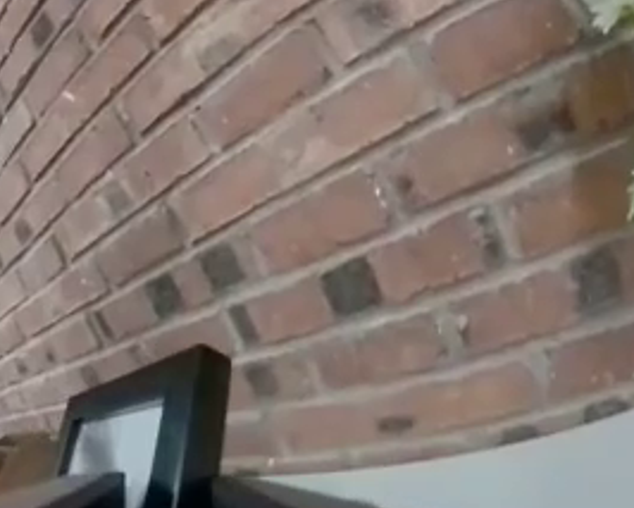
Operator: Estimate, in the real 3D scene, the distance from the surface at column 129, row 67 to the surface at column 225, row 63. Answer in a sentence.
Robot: Measured in 3D, the distance from the surface at column 129, row 67 to the surface at column 225, row 63 is 10.1 centimetres.
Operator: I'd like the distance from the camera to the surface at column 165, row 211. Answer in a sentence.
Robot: Relative to the camera, the surface at column 165, row 211 sits at a depth of 31.9 centimetres.
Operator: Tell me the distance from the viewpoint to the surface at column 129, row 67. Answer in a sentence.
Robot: The distance from the camera to the surface at column 129, row 67 is 29.6 centimetres.
